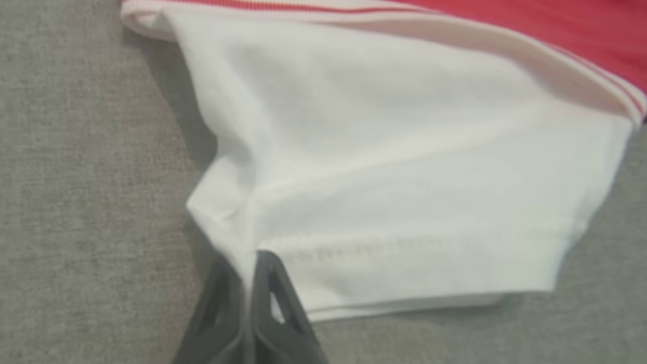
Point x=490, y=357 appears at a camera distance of 10.8 cm.
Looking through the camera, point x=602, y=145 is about 14.0 cm away.
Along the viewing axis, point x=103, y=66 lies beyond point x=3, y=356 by 4.1 cm.
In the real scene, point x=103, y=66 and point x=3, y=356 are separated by 7.6 cm, point to point.
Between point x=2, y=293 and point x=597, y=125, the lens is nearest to point x=2, y=293.
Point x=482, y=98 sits 13.8 cm from the camera.
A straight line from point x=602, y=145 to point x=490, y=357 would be 7.2 cm long.
